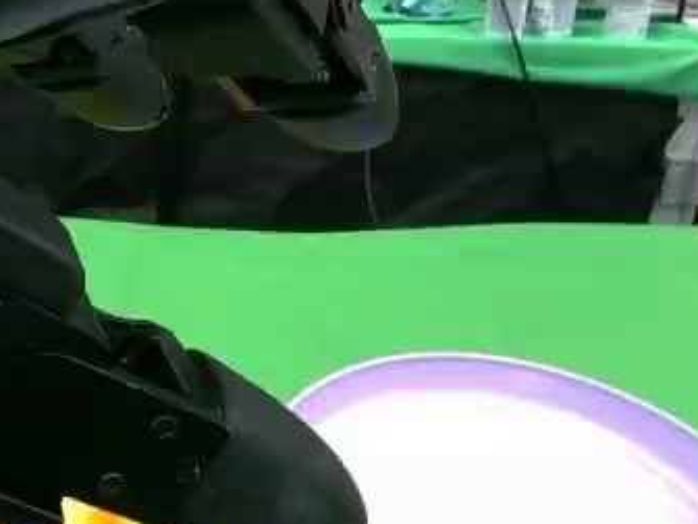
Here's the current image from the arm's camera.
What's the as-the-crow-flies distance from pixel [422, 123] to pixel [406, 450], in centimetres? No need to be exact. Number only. 65
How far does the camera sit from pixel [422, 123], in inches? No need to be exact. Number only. 38
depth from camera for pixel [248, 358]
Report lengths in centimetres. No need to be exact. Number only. 44
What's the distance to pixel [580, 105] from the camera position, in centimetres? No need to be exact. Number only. 100
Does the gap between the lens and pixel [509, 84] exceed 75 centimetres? yep
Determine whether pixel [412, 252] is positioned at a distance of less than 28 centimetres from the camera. nope
